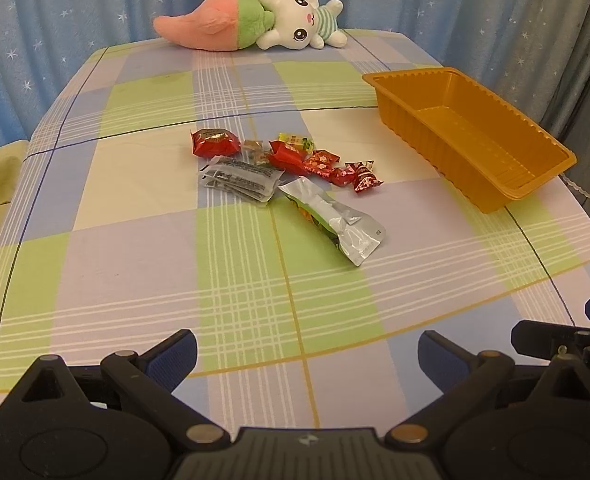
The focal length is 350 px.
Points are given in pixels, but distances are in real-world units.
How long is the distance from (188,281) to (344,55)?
1.845ft

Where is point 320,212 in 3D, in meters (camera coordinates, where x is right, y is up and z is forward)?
(0.024, 0.026, 0.330)

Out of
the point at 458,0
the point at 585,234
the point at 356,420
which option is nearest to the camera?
the point at 356,420

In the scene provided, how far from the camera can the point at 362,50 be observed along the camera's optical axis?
0.66 meters

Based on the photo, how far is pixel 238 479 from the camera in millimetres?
48

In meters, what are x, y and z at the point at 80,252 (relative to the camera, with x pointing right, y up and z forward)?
(-0.221, -0.011, 0.311)

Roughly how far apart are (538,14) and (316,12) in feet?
3.13

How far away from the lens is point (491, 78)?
1086 millimetres

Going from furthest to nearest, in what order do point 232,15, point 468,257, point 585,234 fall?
1. point 232,15
2. point 585,234
3. point 468,257

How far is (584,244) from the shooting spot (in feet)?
1.15

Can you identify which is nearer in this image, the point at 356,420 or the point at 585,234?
the point at 356,420

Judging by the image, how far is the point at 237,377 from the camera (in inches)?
9.82

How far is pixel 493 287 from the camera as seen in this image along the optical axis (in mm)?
309

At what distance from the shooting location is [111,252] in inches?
12.35

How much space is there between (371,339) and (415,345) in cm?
3.8

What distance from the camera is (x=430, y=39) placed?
3.043ft

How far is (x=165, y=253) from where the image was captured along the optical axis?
31.8cm

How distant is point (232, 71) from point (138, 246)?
386 mm

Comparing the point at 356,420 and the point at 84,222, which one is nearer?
the point at 356,420

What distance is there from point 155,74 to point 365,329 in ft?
1.84

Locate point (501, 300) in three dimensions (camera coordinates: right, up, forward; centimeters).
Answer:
(20.4, -5.9, 30.0)

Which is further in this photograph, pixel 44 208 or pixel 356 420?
pixel 44 208

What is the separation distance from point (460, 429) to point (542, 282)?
352 mm
